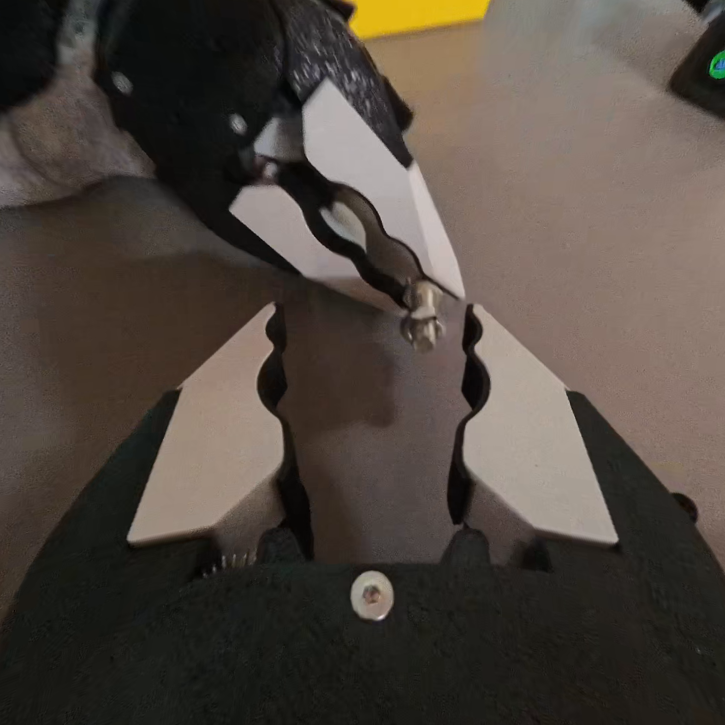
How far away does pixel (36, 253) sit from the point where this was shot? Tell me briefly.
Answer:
It's about 7.8 inches away.
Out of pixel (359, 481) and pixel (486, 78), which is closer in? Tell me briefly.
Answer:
That's pixel (359, 481).
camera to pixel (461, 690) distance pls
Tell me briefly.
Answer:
Its depth is about 1.8 inches.
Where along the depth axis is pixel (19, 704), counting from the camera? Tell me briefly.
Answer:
Roughly 1.9 inches.
